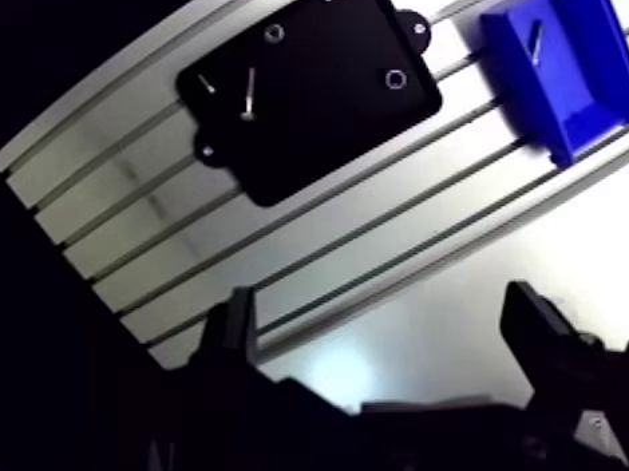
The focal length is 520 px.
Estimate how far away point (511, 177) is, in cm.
48.7
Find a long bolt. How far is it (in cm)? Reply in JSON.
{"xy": [248, 94], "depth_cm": 43.8}
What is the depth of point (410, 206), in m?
0.504
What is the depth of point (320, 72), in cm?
44.0
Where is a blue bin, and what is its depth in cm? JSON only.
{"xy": [590, 95], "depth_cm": 44.5}
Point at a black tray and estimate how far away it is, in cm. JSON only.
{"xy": [323, 129], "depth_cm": 46.1}
